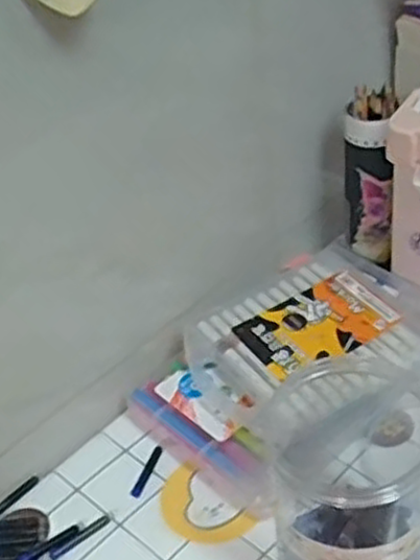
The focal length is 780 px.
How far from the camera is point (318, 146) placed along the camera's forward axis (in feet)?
2.456

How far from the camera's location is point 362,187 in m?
0.696

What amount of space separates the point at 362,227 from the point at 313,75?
14.1 centimetres

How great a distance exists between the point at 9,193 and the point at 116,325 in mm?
146

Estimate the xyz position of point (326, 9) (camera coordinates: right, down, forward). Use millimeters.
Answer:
(99, -223, 671)

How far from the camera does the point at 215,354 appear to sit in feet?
2.051

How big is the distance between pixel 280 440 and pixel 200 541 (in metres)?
0.093

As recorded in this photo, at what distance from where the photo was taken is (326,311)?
2.098 feet

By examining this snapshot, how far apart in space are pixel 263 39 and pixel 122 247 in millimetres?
202

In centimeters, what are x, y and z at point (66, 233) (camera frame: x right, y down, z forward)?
(-10.6, -3.3, 59.9)

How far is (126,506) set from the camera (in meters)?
0.575

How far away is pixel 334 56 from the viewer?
70.4cm

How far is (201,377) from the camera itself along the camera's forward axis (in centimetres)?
62.2

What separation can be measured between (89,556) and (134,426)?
0.119 metres

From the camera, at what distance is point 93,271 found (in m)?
0.624

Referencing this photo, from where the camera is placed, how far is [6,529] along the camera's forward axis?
22.38 inches

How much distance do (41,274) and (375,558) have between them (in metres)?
0.322

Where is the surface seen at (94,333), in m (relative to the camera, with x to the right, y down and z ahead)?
(-0.092, 0.045, 0.638)
